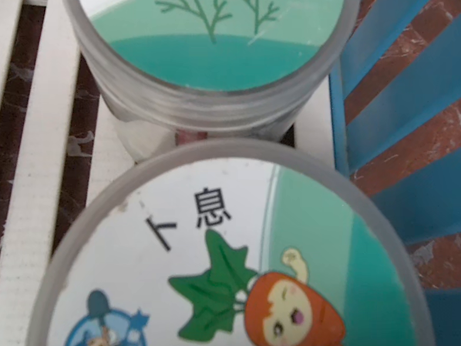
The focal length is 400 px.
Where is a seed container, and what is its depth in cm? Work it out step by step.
Position in the image: (225, 330)
Edge pixels: (32, 318), (429, 318)
Span in pixels = 429 - 32 = 397 px
True span ≈ 8.3 cm
Depth = focal length × true span / span in pixels = 400 × 8.3 / 397 = 8.4 cm
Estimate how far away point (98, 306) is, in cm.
7.9
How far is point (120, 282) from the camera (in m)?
0.081
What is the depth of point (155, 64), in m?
0.099
